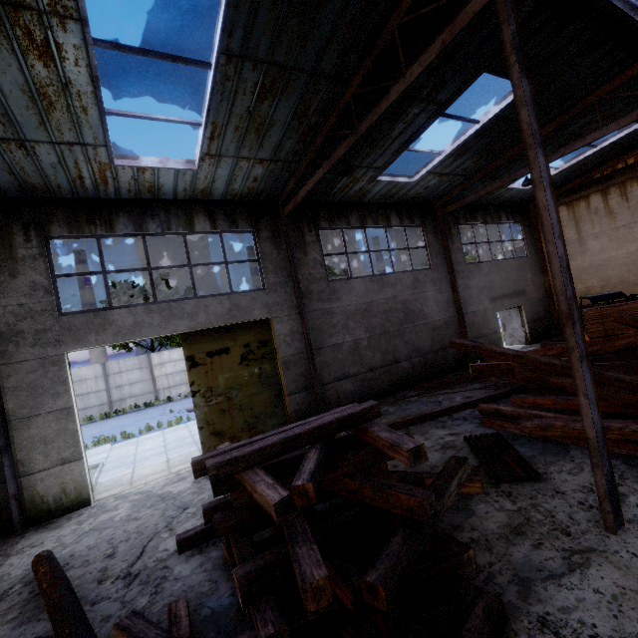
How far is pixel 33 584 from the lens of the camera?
533cm

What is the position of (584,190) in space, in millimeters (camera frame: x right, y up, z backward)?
(13741, 6626, -16500)

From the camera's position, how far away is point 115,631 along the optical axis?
332cm

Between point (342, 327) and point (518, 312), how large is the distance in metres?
11.8

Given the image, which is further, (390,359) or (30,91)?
(390,359)

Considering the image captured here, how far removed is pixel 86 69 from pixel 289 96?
12.2 feet

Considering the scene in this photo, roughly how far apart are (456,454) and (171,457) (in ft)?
29.5

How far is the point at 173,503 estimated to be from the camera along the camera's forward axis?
7.20 meters

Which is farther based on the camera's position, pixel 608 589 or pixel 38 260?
pixel 38 260

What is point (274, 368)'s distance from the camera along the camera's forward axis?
10.8 meters

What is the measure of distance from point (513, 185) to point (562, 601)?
16.9 metres

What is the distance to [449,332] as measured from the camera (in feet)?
47.9

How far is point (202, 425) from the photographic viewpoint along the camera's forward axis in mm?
9555

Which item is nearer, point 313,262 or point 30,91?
point 30,91

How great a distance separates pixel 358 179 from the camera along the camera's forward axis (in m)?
11.2

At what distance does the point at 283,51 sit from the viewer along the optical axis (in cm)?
593

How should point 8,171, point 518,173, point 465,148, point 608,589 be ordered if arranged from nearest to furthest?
point 608,589 → point 8,171 → point 465,148 → point 518,173

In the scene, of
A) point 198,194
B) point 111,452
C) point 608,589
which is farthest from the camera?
point 111,452

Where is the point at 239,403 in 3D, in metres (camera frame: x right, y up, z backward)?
(-2.52, -2.67, -10.12)

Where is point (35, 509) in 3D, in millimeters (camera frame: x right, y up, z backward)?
(-6651, -4477, -7480)

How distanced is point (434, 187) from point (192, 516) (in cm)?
1392

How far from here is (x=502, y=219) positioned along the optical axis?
17.5 m

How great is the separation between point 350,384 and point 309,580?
9.23 meters
